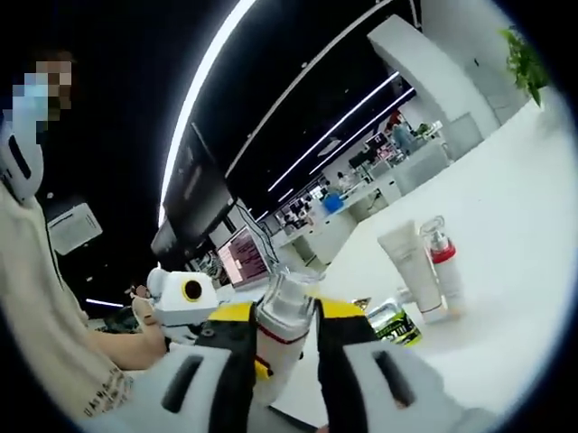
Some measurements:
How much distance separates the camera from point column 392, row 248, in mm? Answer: 228mm
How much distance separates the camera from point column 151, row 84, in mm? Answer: 1134mm
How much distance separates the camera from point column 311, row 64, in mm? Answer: 2024mm
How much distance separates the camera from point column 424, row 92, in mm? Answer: 1633mm
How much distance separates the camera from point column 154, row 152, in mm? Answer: 1916mm
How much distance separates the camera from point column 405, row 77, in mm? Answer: 1765mm
